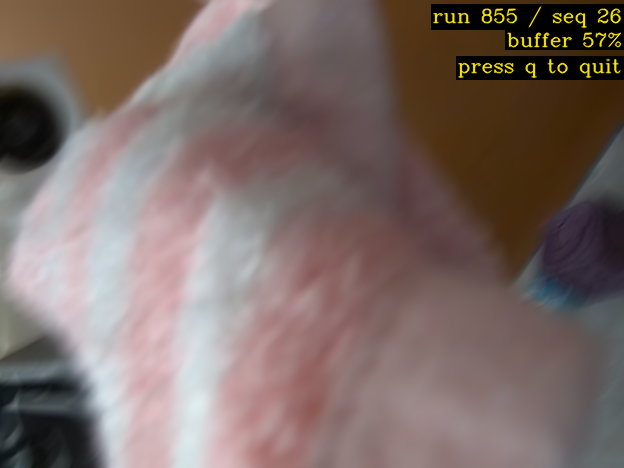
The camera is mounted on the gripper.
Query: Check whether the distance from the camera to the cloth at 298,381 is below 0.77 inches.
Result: No.
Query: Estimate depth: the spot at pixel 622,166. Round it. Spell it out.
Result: Twenty-one inches.
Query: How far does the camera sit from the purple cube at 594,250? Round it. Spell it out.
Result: Eighteen inches.
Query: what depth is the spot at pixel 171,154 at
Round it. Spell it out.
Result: Two inches.
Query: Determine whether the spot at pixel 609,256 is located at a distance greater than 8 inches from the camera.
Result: Yes.
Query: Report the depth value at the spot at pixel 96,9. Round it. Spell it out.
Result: Nineteen inches.
